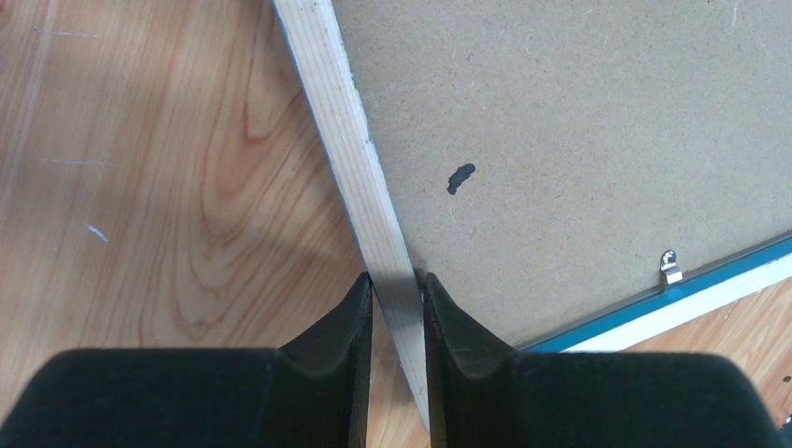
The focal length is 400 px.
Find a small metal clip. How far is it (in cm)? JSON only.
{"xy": [671, 273], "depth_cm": 17.8}
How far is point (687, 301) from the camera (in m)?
0.179
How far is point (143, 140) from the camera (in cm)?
12.2
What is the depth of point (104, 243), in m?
0.129
